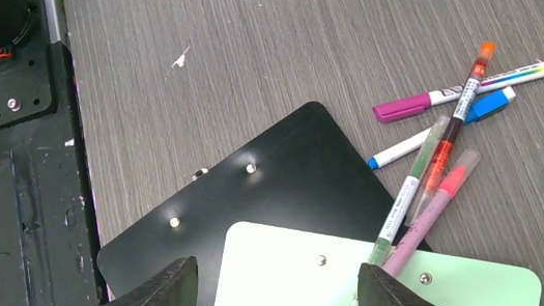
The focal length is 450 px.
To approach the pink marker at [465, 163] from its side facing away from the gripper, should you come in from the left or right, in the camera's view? right
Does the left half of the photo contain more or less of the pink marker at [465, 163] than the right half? less
